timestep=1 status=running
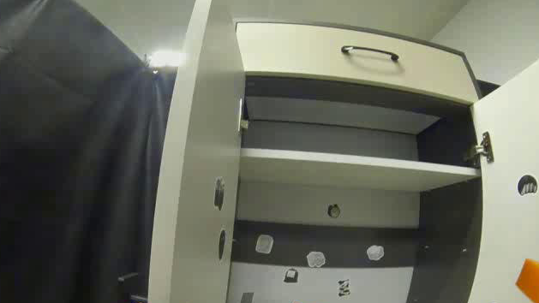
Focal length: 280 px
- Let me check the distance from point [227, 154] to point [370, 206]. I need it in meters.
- Estimated: 0.471 m.
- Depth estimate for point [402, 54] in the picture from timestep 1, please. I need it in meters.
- The depth is 0.506 m.
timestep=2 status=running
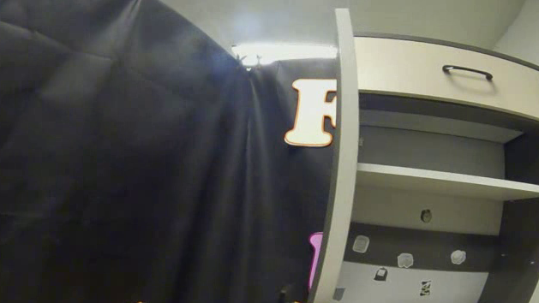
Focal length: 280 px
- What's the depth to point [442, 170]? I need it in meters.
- 0.643 m.
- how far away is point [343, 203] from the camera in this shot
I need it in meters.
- Approximately 0.218 m.
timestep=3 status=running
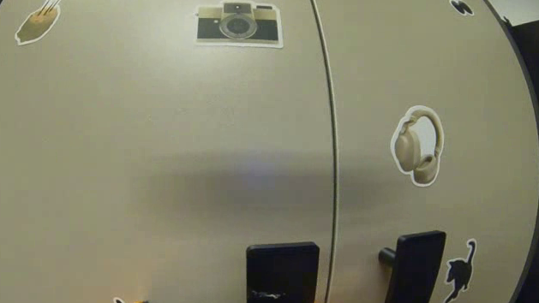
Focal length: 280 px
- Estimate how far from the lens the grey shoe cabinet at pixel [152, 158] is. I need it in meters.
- Around 0.128 m.
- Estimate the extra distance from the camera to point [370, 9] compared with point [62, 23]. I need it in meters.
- Close to 0.044 m.
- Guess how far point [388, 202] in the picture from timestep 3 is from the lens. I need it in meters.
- It's 0.152 m away.
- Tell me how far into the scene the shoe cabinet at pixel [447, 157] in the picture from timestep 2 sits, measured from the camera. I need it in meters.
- That's 0.642 m.
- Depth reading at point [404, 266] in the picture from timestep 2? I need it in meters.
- Maybe 0.612 m.
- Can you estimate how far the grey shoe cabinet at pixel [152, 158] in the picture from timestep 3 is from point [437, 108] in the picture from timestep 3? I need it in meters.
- Straight line: 0.189 m.
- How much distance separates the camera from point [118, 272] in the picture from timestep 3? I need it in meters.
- I'd estimate 0.117 m.
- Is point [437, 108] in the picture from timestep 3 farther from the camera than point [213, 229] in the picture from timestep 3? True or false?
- True
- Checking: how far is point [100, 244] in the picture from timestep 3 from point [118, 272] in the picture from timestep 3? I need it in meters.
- They're about 0.020 m apart.
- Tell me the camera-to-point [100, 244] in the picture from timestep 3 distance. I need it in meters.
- Point [100, 244] in the picture from timestep 3 sits about 0.117 m away.
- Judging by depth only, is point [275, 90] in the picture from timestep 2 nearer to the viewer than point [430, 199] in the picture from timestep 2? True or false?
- False
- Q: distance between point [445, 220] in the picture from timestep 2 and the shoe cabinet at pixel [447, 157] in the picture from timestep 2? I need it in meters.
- Approximately 0.192 m.
